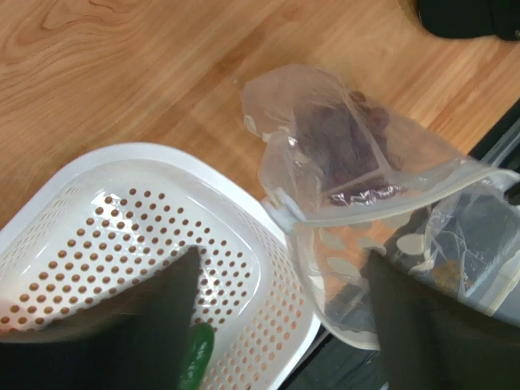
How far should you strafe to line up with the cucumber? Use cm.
8.2 centimetres to the left, approximately.
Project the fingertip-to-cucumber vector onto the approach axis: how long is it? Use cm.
3.6 centimetres in the pointing direction.
